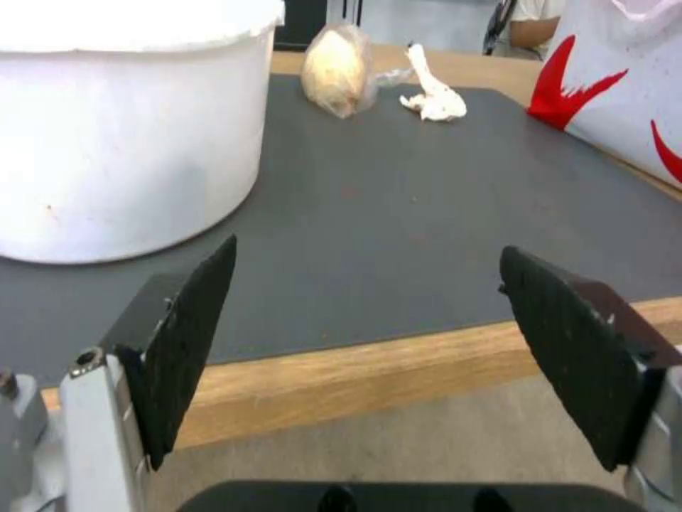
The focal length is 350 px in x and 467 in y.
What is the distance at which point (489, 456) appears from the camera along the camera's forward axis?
1033 millimetres

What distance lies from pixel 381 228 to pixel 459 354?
9.1 centimetres

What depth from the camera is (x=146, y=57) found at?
0.14 m

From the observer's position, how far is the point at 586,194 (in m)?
0.33

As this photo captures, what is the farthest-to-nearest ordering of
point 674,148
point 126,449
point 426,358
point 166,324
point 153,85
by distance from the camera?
point 674,148 → point 426,358 → point 153,85 → point 166,324 → point 126,449

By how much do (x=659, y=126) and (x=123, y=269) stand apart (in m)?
0.49

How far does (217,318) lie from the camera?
115 millimetres

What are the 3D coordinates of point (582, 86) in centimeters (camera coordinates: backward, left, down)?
(-42.0, -30.0, -15.7)

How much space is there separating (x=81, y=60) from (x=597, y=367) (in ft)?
0.58

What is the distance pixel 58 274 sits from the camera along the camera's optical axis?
177 millimetres

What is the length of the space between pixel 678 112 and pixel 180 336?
467mm

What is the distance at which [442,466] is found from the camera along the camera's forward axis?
995 millimetres

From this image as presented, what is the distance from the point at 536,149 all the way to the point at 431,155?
145 millimetres

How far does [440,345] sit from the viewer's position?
7.03 inches

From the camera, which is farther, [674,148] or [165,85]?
[674,148]

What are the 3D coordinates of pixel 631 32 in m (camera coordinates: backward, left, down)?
(-0.353, -0.302, -0.174)

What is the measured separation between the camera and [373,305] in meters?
0.19

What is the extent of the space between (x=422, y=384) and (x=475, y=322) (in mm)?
42

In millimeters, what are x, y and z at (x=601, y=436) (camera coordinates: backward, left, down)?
(-85, -65, 33)

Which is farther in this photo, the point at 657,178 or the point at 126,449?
the point at 657,178

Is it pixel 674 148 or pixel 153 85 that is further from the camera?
pixel 674 148

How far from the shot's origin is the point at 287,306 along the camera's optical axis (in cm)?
18.3

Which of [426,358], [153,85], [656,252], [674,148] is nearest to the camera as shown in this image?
[153,85]
